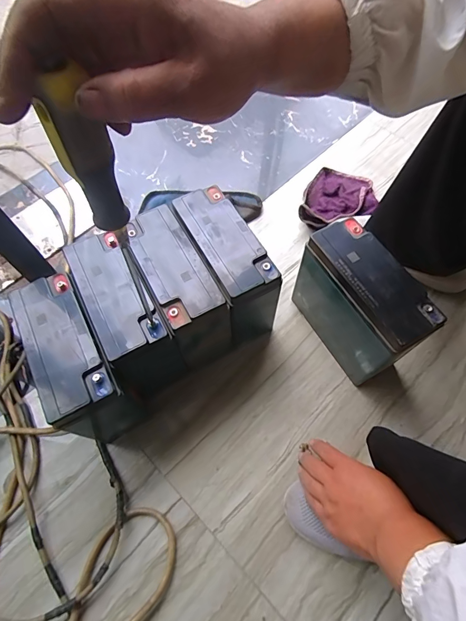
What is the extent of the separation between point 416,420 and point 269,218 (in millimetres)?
423

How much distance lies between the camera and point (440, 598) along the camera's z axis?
0.701 ft

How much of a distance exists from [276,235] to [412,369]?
1.072 ft

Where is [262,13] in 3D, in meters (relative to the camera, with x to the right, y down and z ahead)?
(0.017, -0.171, 0.202)

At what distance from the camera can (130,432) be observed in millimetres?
511

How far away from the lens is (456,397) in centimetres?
52.1

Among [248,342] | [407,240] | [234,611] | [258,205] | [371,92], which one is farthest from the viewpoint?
[258,205]

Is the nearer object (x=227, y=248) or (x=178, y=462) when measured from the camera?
(x=227, y=248)

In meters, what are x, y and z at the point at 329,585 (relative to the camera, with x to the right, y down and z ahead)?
(0.117, 0.335, 0.428)

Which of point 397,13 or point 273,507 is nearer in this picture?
point 397,13

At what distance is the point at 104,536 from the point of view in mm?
451

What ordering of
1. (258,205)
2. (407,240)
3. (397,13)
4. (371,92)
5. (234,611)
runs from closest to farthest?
(397,13)
(371,92)
(234,611)
(407,240)
(258,205)

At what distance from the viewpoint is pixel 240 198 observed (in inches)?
27.41

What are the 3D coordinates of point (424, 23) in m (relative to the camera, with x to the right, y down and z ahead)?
(0.126, -0.189, 0.231)

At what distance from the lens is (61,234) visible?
2.204ft

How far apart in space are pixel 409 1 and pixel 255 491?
51.6 cm

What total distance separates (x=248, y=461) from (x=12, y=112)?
0.461 m

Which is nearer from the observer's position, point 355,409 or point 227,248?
point 227,248

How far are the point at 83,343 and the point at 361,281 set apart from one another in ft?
1.075

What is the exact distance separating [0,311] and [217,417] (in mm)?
417

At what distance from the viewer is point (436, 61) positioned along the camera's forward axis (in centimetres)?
23.9

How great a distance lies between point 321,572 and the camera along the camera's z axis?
0.433 m

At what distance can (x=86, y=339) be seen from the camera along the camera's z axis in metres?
0.393
